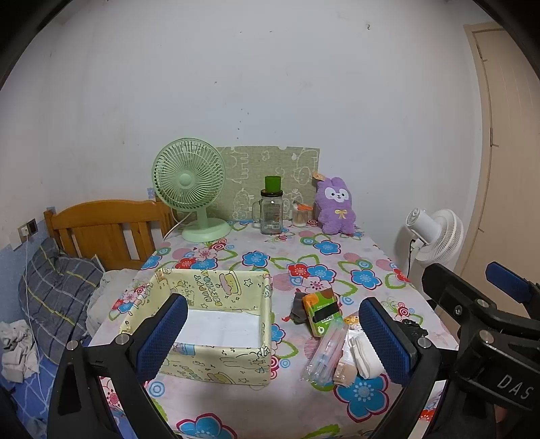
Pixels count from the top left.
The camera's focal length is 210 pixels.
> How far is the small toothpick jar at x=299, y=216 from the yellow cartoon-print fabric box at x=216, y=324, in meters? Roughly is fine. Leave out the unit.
0.51
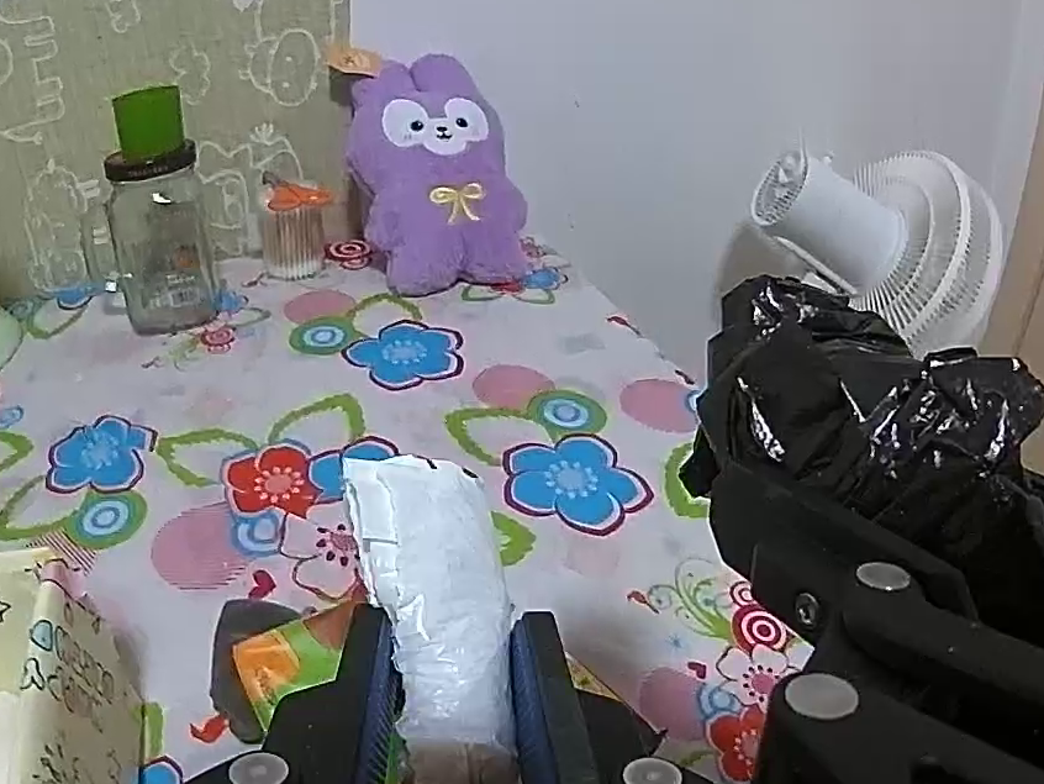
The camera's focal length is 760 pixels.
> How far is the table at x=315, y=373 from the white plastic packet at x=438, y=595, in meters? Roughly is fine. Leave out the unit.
0.41
